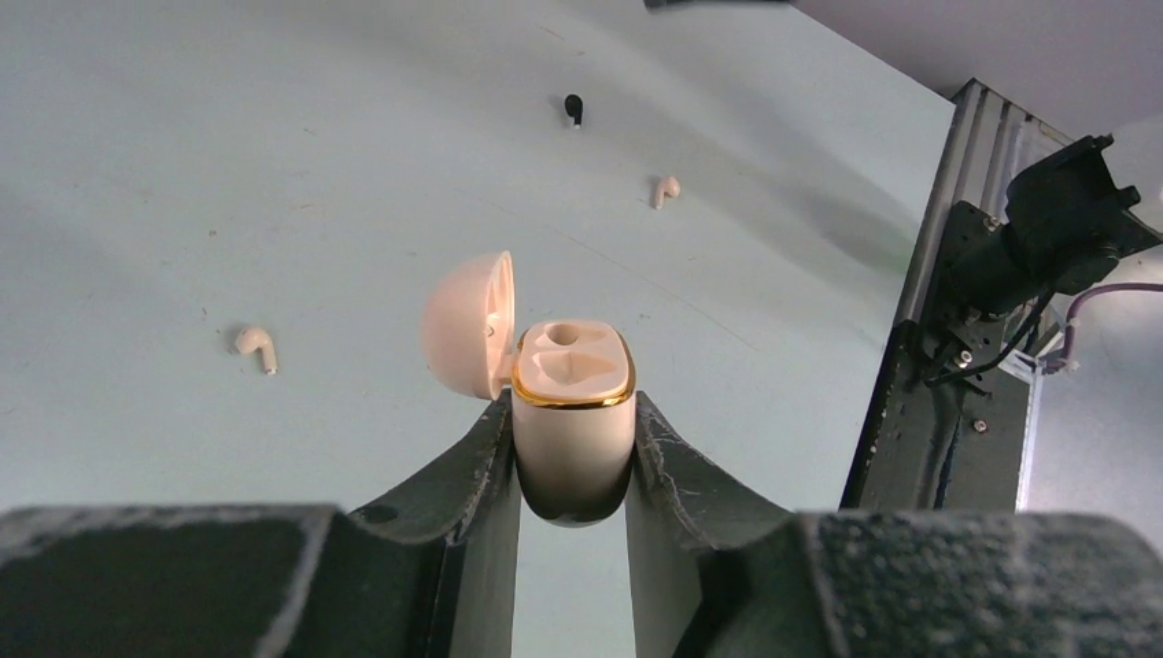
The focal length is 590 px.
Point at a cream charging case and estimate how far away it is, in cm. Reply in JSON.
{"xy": [567, 366], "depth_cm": 10.4}
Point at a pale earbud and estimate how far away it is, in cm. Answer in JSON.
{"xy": [253, 342], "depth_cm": 35.2}
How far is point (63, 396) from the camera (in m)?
0.321
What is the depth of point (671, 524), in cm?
7.1
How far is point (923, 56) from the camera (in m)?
0.685
